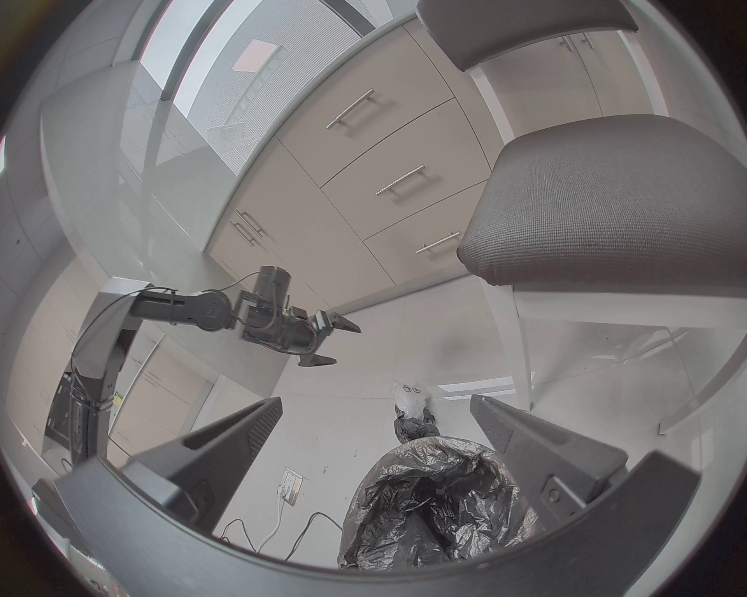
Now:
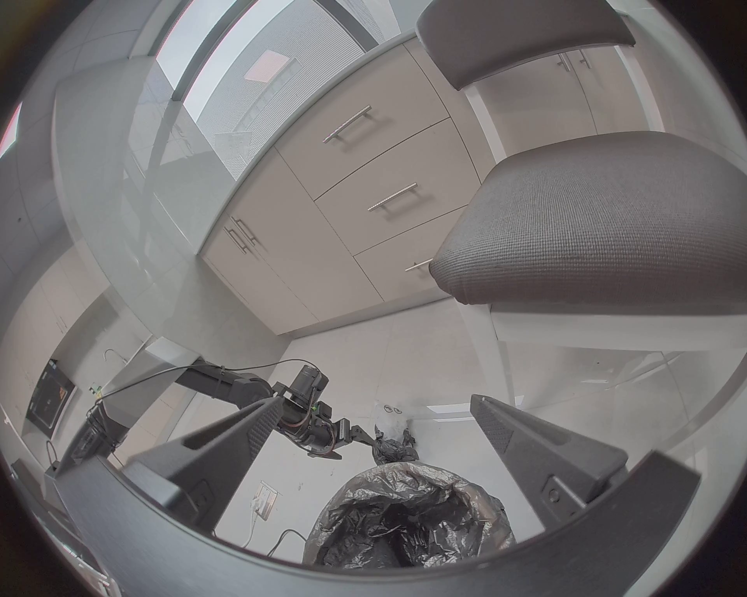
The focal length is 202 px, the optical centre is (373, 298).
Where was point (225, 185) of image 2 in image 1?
[225, 179]
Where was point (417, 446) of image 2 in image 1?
[437, 423]
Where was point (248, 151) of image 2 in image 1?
[244, 143]
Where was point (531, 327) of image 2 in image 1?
[551, 304]
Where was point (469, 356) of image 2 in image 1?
[482, 334]
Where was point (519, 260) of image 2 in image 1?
[545, 246]
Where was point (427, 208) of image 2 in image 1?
[435, 189]
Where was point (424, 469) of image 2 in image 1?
[452, 442]
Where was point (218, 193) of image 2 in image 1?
[218, 188]
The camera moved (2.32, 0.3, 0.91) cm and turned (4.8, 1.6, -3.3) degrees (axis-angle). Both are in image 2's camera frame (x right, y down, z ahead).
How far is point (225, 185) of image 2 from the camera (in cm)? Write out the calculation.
Same point in image 1: (225, 179)
Lens distortion: too large to triangulate
Depth ≈ 107.0 cm
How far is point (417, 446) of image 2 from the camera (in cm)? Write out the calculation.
Same point in image 1: (437, 423)
Lens distortion: too large to triangulate
Depth ≈ 42.0 cm
